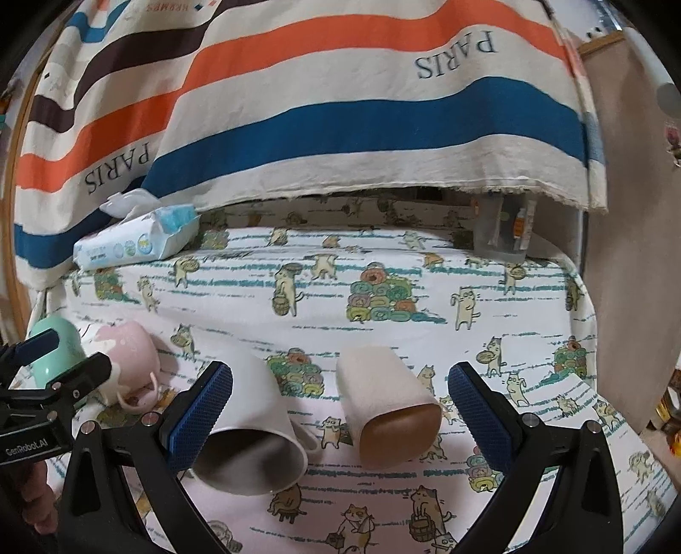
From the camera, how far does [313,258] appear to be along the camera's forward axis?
0.27 m

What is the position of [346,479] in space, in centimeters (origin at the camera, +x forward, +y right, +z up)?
(16.7, 0.5, -15.3)

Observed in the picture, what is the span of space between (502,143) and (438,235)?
186 mm

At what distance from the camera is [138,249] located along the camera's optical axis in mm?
253

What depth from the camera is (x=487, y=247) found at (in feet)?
0.88

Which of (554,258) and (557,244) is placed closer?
(554,258)

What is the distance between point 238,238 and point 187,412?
318 mm

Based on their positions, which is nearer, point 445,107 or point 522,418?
point 522,418

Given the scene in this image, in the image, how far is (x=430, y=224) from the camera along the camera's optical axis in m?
0.40

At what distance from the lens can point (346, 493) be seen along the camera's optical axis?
15.4 cm

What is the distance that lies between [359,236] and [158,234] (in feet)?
0.86

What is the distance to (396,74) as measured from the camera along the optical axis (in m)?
0.23

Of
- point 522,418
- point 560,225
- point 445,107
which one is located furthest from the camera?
point 560,225

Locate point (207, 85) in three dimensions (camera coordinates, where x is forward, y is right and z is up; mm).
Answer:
(233, -175, 264)

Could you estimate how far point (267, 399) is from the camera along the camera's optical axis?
0.556 ft

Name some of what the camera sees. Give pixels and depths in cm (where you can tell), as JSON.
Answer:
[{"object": "white ceramic mug", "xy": [251, 431]}, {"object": "cat-print tablecloth", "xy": [383, 260], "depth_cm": 26.6}]

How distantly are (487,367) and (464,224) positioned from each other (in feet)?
0.78

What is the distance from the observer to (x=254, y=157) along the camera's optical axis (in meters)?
0.29
